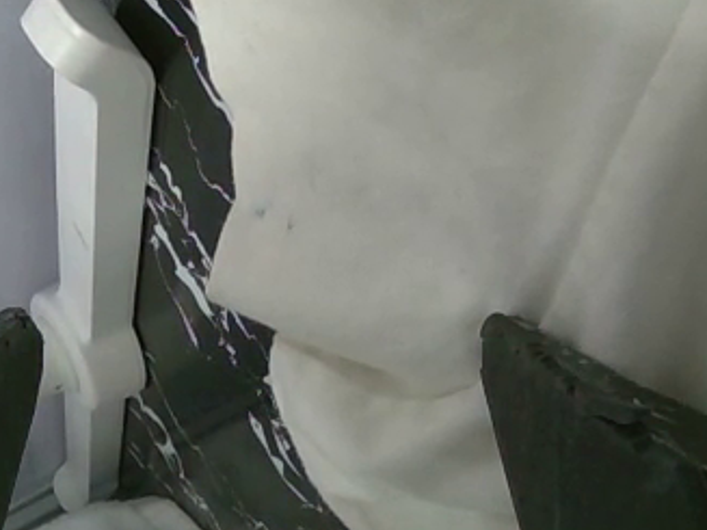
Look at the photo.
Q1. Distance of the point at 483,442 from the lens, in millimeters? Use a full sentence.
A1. The camera sees the point at 483,442 at a depth of 162 millimeters.

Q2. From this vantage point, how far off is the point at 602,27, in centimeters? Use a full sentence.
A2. Relative to the camera, the point at 602,27 sits at a depth of 11.1 centimeters.

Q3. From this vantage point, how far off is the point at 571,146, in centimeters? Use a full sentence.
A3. Seen from the camera, the point at 571,146 lies at a depth of 12.1 centimeters.

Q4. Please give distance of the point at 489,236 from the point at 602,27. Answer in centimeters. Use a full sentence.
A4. The point at 489,236 and the point at 602,27 sit about 4.1 centimeters from each other.

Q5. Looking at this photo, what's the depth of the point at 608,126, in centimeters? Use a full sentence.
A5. Looking through the camera, the point at 608,126 is about 11.5 centimeters away.

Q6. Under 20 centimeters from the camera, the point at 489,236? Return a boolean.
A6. True

